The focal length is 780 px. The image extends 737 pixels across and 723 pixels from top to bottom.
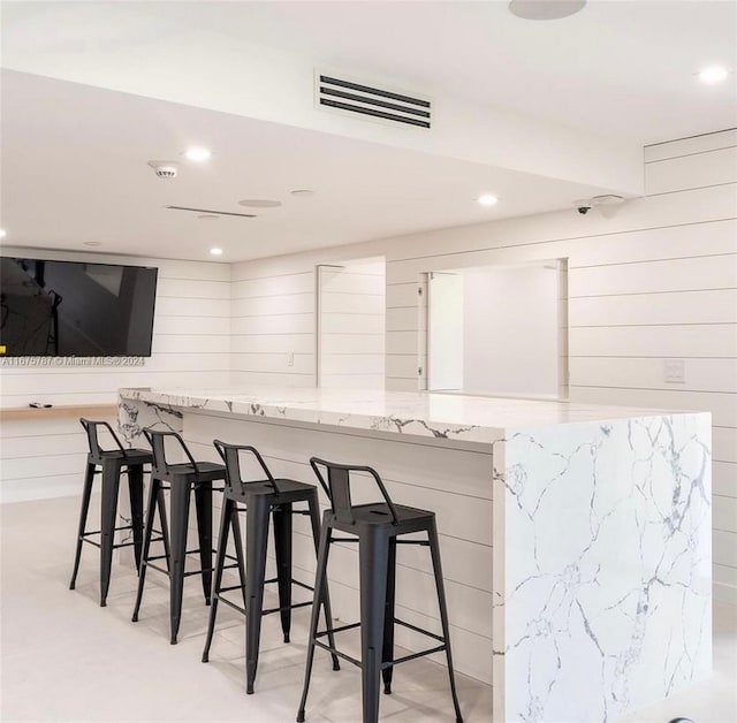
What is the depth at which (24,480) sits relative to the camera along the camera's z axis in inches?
266

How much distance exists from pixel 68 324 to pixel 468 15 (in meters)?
5.15

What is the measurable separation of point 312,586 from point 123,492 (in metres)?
1.72

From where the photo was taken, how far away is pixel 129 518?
4.75 meters

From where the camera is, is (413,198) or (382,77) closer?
(382,77)

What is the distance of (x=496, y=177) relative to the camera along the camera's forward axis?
13.0ft

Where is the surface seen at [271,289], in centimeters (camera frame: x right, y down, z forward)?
(-93, -69, 742)

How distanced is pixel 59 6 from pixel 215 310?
5533 mm

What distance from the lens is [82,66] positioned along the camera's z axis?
101 inches

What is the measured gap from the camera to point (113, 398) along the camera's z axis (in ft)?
23.8

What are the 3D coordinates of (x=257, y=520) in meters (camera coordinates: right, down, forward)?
(-0.43, 0.62, 3.01)

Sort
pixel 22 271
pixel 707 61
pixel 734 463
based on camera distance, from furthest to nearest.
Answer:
1. pixel 22 271
2. pixel 734 463
3. pixel 707 61

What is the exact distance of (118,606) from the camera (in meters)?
3.88

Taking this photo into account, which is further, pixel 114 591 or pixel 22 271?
pixel 22 271

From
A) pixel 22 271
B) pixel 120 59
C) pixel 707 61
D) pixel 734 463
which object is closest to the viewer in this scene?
pixel 120 59

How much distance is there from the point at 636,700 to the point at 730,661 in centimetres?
73

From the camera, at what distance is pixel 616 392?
15.1 ft

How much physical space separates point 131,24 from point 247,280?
5201 millimetres

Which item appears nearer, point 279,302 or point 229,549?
point 229,549

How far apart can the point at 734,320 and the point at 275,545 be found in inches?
102

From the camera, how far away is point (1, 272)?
643 centimetres

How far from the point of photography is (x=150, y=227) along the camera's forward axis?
5664mm

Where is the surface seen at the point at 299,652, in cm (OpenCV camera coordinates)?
(-29, 122, 327)
